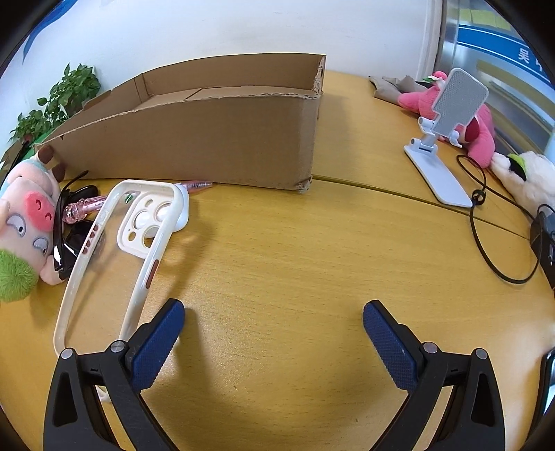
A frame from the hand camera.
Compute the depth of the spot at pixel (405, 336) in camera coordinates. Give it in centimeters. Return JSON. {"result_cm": 7.0}
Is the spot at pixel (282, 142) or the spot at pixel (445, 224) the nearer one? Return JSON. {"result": "spot at pixel (282, 142)"}
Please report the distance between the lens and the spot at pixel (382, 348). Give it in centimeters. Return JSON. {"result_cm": 8.1}
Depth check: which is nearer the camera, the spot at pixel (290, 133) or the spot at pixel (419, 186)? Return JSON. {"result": "spot at pixel (290, 133)"}
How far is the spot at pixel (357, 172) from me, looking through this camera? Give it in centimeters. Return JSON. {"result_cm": 19.1}
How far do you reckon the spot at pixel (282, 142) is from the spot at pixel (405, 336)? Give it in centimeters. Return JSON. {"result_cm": 13.1}
